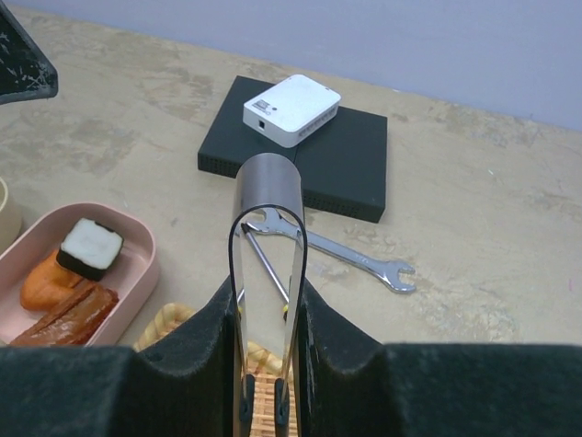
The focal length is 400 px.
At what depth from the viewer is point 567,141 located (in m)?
0.582

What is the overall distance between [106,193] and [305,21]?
0.360 m

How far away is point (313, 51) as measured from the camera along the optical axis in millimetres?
583

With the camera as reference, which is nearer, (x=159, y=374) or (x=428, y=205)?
(x=159, y=374)

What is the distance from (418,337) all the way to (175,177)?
0.283 meters

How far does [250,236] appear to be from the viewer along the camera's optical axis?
0.378 m

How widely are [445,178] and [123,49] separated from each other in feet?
1.546

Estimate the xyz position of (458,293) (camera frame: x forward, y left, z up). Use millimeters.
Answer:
(382, -157, -70)

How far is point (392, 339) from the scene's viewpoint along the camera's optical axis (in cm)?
34.0

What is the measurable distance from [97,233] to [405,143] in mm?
379

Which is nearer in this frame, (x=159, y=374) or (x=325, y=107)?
(x=159, y=374)

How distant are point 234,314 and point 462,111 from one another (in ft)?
1.907

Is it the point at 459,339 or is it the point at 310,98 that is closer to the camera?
the point at 459,339

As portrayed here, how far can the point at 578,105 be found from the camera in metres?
0.578

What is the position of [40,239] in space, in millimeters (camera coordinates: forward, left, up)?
(308, 201, -17)

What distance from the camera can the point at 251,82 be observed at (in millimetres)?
507

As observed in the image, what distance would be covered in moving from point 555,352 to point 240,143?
41.2 centimetres

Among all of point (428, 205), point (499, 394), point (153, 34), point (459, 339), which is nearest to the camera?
point (499, 394)

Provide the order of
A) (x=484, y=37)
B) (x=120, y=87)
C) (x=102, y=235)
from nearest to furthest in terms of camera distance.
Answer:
(x=102, y=235) → (x=120, y=87) → (x=484, y=37)

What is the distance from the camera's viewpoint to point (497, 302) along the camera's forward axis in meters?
0.382

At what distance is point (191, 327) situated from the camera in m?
0.092

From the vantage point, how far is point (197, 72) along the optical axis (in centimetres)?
54.9

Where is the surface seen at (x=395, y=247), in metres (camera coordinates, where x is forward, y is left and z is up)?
(0.405, -0.104, -0.029)
